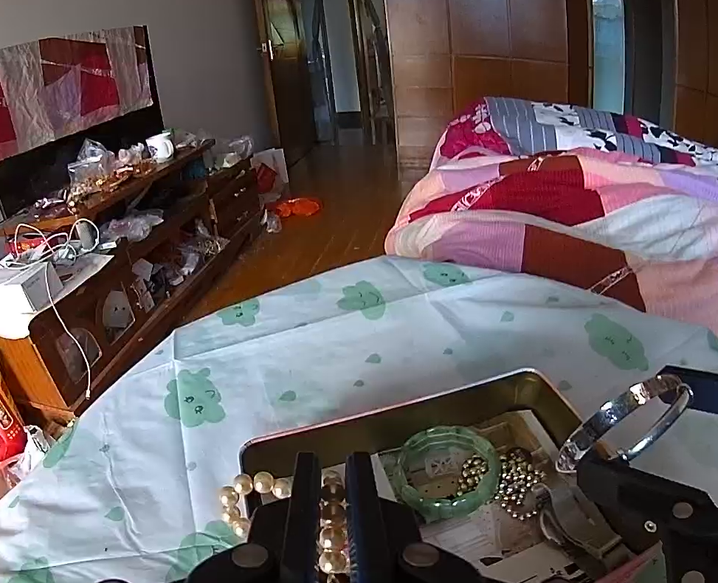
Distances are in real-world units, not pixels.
### Tell me the distance between the point at [620, 18] and the point at [268, 425].
Best guess: 3.99 meters.

### Check whether the distance from the camera to the point at [589, 35] is below 0.9 meters.
no

### The point at [534, 188] and the point at [608, 128]: which one is nearer to the camera?
I'd say the point at [534, 188].

### The point at [620, 18] — depth?
It's 2.70 meters away.

